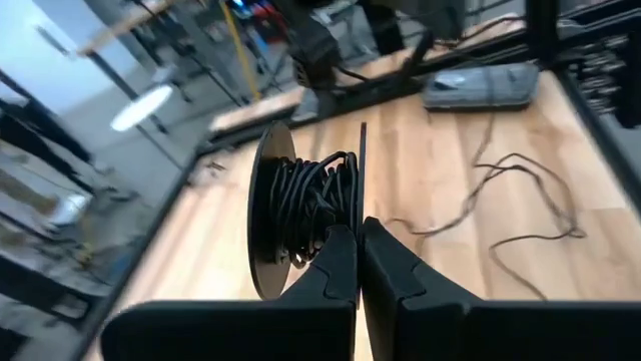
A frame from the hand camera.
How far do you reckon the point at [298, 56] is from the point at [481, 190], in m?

About 0.364 meters.

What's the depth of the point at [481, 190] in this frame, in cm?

About 39.6 centimeters.

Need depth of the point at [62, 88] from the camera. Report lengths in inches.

About 162.0 inches.

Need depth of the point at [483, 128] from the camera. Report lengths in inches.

About 18.2 inches.

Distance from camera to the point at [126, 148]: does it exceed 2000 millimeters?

Yes.

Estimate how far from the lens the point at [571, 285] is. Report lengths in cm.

About 28.7 centimeters.

